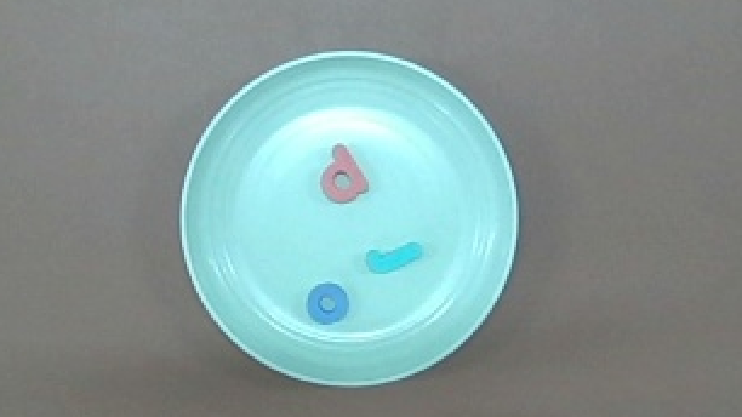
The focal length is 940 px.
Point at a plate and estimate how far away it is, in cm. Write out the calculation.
Pixel: (350, 212)
Edges: (183, 218), (517, 218)
Span in pixels = 517 - 183 = 334 px
Physical span ≈ 19.6 cm
Distance = focal length · physical span / span in pixels = 940 · 19.6 / 334 = 55.2 cm
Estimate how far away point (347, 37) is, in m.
0.561
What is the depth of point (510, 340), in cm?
58.8
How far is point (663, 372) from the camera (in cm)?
59.3
